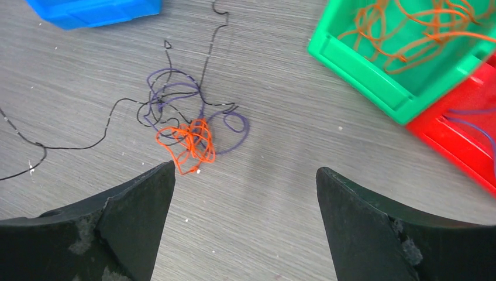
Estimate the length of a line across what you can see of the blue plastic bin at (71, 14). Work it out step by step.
Real size ≈ 14.3 cm
Edge pixels: (38, 14), (151, 14)
Size in pixels = 151 − 38 = 113 px
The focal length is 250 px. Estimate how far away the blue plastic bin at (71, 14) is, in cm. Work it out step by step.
Depth = focal length × real size ÷ size in pixels = 250 × 14.3 ÷ 113 = 31.6 cm
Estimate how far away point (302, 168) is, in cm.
28.1
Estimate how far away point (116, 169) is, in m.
0.343
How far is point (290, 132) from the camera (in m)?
0.288
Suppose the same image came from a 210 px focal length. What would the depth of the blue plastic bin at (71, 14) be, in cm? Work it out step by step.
Depth = focal length × real size ÷ size in pixels = 210 × 14.3 ÷ 113 = 26.6 cm
